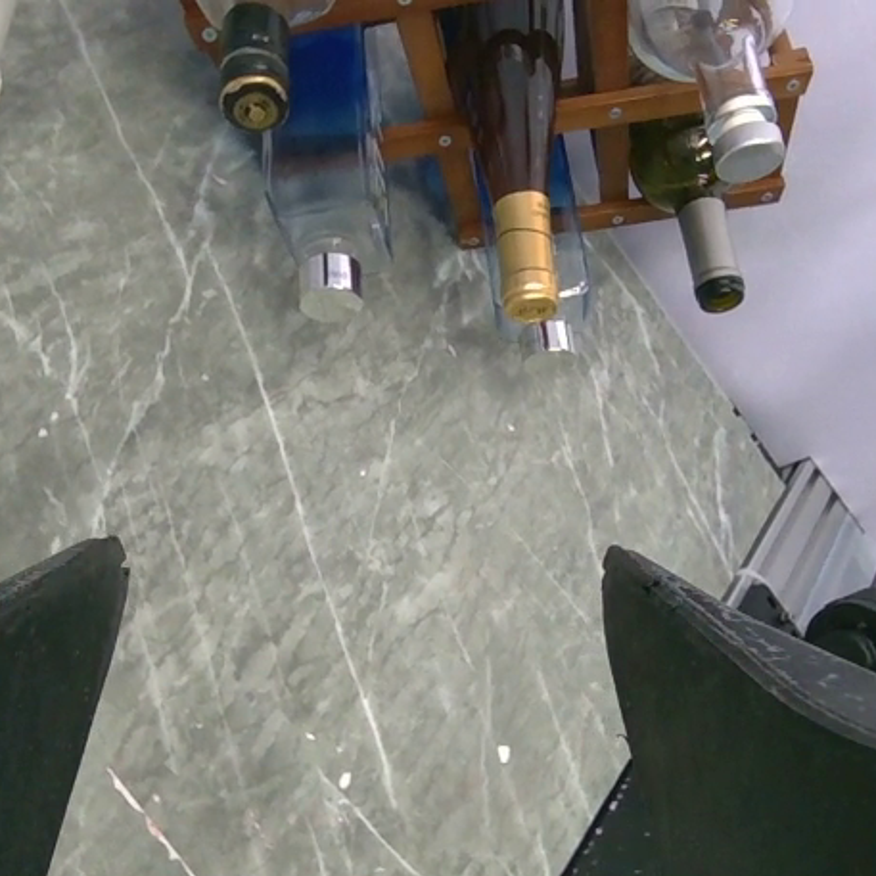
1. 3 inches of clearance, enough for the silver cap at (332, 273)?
yes
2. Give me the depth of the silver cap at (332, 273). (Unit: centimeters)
Depth: 42.8 centimeters.
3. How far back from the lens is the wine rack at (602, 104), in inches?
Somewhere near 19.7 inches.
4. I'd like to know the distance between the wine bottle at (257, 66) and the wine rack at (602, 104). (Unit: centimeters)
About 24.9 centimeters, straight-line.
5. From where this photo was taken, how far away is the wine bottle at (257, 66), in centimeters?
The depth is 33.9 centimeters.
